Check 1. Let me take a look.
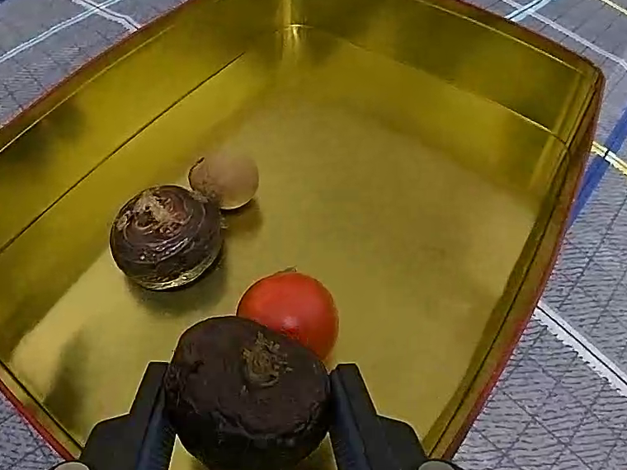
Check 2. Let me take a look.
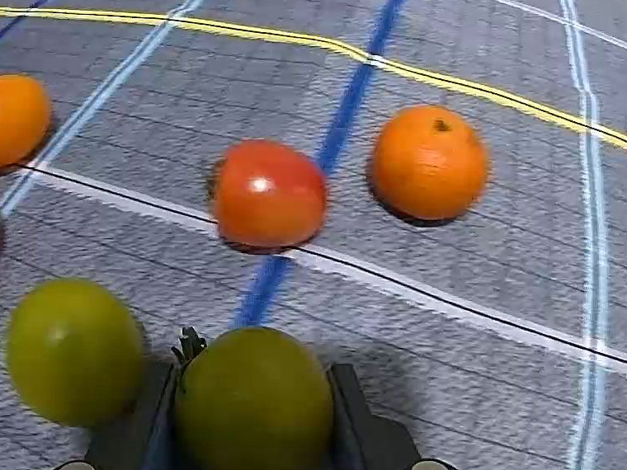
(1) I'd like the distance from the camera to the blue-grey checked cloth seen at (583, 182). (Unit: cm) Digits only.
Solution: 16.6
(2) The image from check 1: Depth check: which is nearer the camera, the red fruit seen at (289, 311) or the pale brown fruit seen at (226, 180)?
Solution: red fruit
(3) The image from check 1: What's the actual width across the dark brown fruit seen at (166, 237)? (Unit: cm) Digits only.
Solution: 4.1
